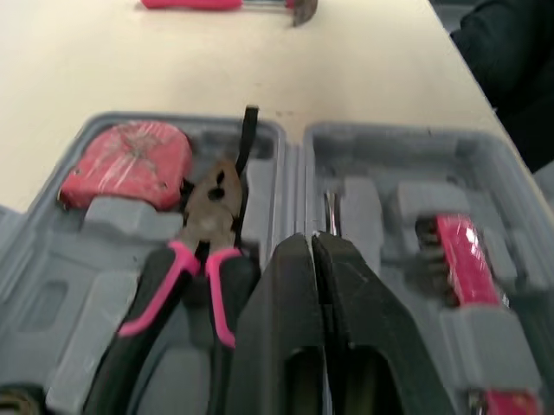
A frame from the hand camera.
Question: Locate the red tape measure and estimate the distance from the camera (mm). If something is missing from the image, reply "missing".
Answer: [129, 163], 175mm

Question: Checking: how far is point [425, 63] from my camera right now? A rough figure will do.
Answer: ~280mm

